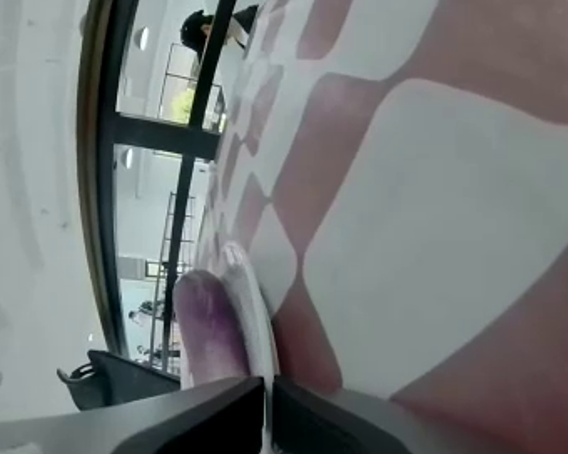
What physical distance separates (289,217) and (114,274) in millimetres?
733

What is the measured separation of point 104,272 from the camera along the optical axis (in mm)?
635

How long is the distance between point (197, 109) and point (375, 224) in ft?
1.711

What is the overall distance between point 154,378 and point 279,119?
0.871m

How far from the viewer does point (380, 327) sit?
0.076m

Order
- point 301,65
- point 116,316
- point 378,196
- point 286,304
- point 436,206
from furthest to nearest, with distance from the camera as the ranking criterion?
point 116,316
point 301,65
point 286,304
point 378,196
point 436,206

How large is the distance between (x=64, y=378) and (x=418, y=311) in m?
1.164

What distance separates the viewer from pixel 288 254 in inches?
5.72

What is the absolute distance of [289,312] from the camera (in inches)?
5.22

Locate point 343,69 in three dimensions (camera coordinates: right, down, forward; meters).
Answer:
(0.030, -0.080, 0.119)

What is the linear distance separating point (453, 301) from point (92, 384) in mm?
1143

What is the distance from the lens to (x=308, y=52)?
0.523 feet

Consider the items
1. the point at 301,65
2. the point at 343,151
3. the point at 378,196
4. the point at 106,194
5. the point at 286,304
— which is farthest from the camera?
the point at 106,194

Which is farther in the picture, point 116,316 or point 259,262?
point 116,316

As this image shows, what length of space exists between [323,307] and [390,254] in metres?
0.042

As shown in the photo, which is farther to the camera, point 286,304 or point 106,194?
point 106,194

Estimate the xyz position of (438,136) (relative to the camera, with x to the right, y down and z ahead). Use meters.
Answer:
(0.045, -0.028, 0.068)

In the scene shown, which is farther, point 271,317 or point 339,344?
point 271,317

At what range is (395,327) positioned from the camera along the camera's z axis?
71 millimetres

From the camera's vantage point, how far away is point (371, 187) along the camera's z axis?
9.2 centimetres

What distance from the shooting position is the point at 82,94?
39.1 centimetres

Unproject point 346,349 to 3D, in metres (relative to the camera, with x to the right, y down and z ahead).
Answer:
(0.024, 0.046, 0.088)

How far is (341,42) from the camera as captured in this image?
4.83 inches
